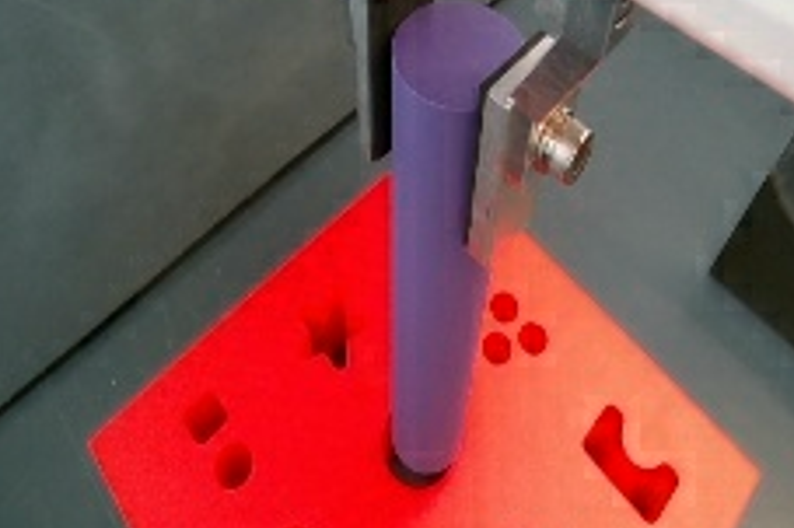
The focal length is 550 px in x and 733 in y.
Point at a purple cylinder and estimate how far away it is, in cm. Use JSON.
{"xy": [445, 50], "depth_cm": 13.1}
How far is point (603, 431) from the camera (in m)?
0.284
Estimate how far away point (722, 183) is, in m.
0.406
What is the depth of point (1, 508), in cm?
29.4
